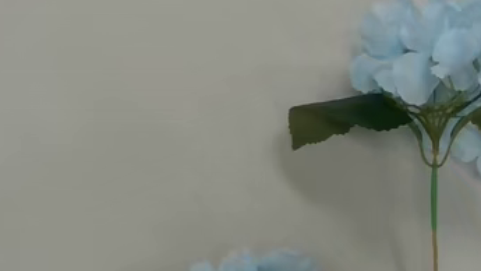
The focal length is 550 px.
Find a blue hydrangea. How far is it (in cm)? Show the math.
Location: (444, 48)
Opposite edges: (445, 100), (457, 1)
Apparent size = sqrt((457 - 445)**2 + (100 - 1)**2) = 100 px
Physical size ~ 6.3 cm
Depth = focal length * physical size / apparent size = 550 * 6.3 / 100 = 34.6 cm
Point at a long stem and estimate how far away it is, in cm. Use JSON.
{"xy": [434, 168], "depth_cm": 42.8}
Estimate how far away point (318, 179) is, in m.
0.406
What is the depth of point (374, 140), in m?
0.427
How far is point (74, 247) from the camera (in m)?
0.349
